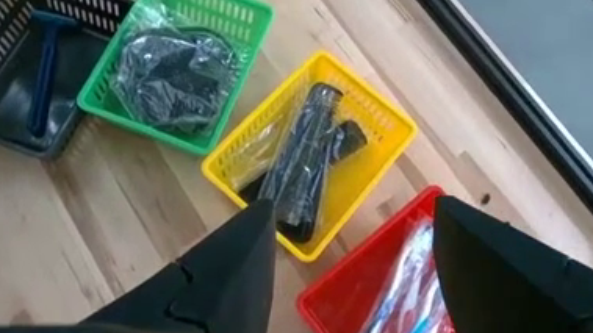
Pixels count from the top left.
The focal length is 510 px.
### how far ahead along the gripper direction is the green basket at pixel column 232, row 13
Roughly is fine. Tell me briefly.
0.38 meters along the approach axis.

### What distance lies between the yellow basket at pixel column 363, row 107 and the tips of the gripper? Roughly is fine. Tell me briefly.
I estimate 0.35 meters.

### Determine if the end effector, advanced 0.3 meters along its pointing direction, would still be short of the red basket at pixel column 337, row 300.
no

### How far must I translate sideways so my jaws align with the green basket at pixel column 232, row 13? Roughly is fine. Tell me briefly.
Approximately 0.09 meters to the left.

### camera view, up or down, to get the fingers pointed at the red basket at pixel column 337, row 300
Tell me briefly.
Down, in its own frame.

